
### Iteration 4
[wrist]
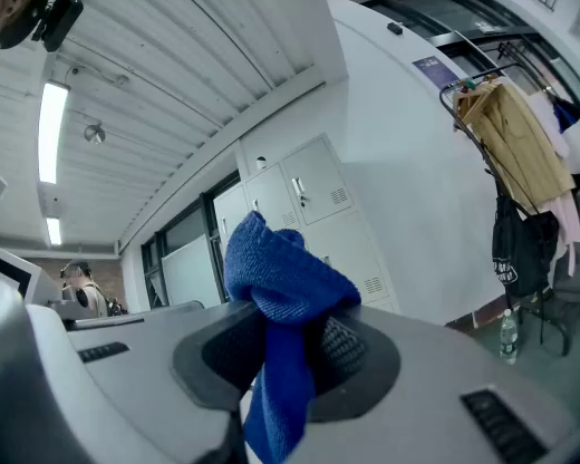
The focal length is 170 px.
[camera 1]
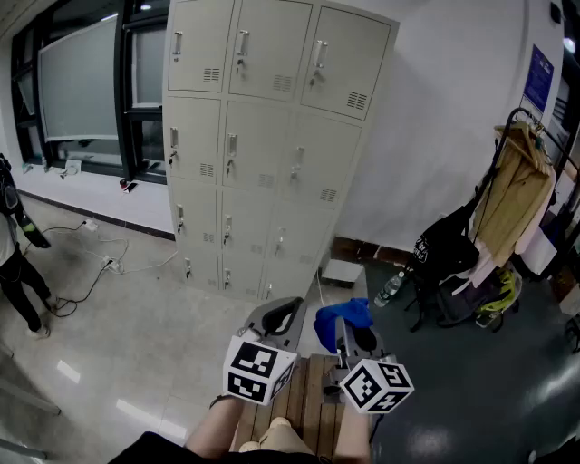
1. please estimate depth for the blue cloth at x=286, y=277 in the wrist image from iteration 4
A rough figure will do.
Around 0.08 metres

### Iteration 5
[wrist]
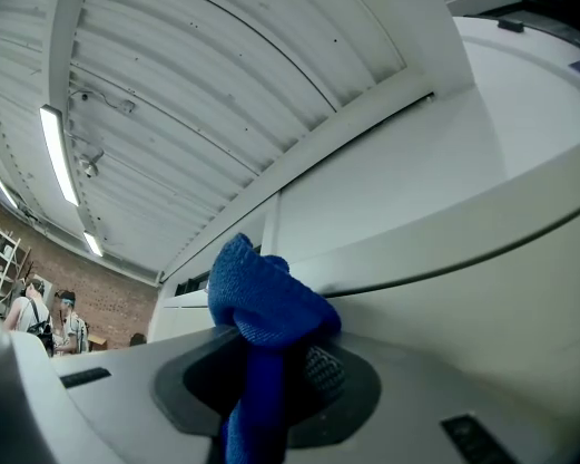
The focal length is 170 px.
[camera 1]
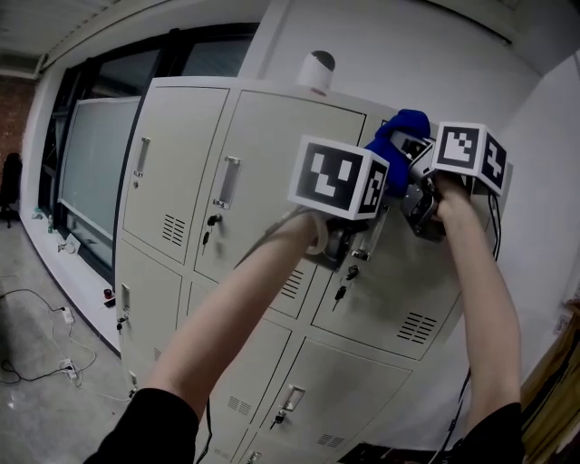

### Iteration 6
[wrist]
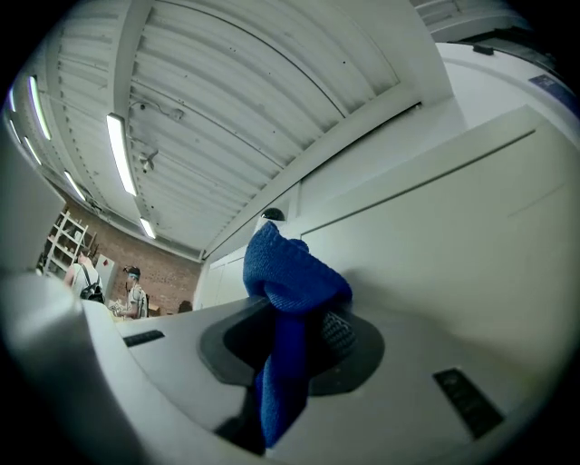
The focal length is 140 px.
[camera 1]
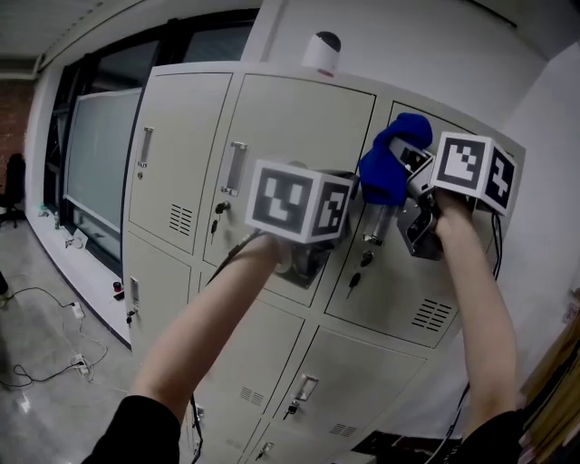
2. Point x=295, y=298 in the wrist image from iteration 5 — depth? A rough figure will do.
Around 0.08 metres
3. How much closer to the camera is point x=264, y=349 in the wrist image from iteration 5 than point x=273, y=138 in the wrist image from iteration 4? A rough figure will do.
1.45 metres
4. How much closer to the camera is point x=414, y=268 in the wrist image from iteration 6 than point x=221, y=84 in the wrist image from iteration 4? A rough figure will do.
1.12 metres
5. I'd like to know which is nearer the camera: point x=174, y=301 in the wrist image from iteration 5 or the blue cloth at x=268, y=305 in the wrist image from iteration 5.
The blue cloth at x=268, y=305 in the wrist image from iteration 5
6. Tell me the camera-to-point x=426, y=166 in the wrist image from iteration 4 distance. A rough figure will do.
Around 0.96 metres
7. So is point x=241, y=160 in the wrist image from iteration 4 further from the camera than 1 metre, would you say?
Yes
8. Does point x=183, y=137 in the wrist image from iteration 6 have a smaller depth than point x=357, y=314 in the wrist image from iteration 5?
No
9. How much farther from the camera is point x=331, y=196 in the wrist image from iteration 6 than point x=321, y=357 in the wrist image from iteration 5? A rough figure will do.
0.78 metres
